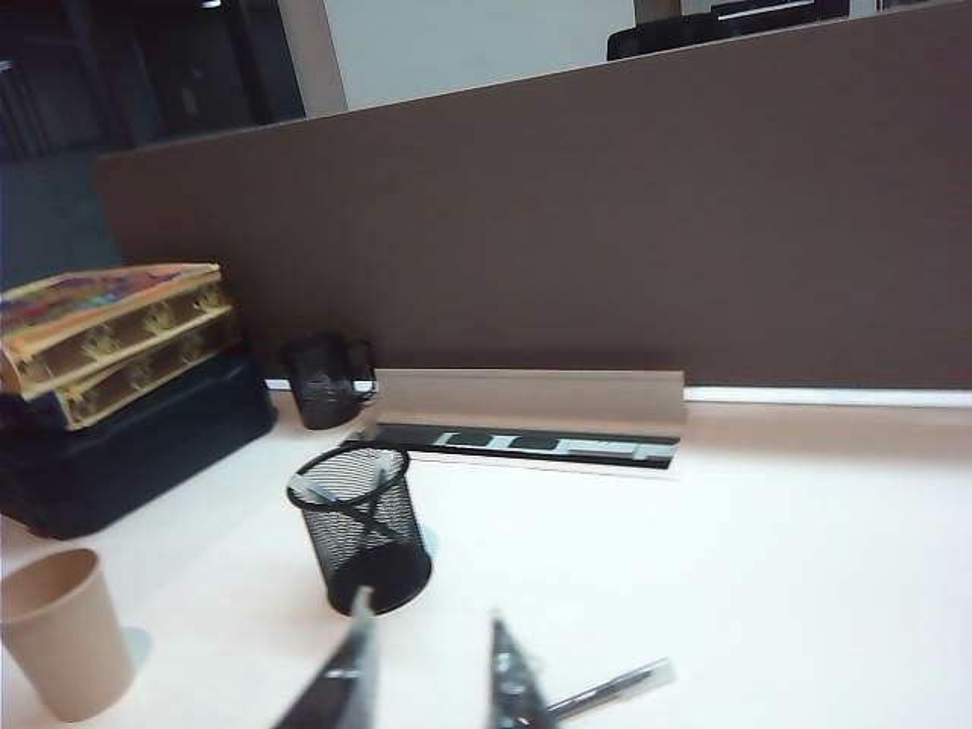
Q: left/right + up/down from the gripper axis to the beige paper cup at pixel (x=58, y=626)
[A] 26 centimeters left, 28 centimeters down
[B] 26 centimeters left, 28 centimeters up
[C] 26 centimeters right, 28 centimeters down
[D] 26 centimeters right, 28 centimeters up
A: [A] 26 centimeters left, 28 centimeters down
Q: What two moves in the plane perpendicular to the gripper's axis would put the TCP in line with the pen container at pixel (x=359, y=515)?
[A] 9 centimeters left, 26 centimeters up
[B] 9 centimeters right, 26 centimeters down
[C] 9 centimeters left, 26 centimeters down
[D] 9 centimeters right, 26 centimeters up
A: [C] 9 centimeters left, 26 centimeters down
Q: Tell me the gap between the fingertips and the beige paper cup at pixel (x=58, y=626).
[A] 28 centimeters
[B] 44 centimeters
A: [B] 44 centimeters
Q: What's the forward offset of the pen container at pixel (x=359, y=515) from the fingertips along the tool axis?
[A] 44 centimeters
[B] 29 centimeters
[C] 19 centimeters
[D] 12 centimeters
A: [B] 29 centimeters
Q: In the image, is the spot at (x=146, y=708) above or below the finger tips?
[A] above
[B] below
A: [B] below
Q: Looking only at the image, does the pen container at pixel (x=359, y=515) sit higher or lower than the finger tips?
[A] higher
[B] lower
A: [A] higher
